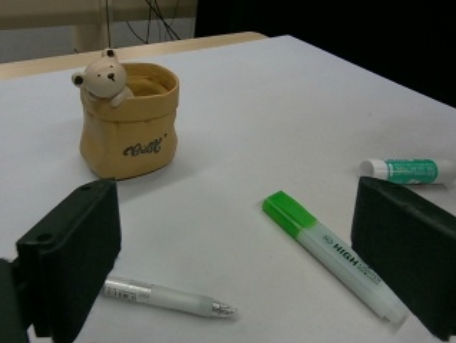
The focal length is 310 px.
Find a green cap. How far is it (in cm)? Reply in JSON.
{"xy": [283, 208], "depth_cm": 24.9}
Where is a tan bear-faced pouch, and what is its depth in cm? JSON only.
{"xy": [128, 134], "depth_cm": 23.9}
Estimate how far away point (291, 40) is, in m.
0.64
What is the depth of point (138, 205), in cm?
24.8
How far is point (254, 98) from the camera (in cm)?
42.1
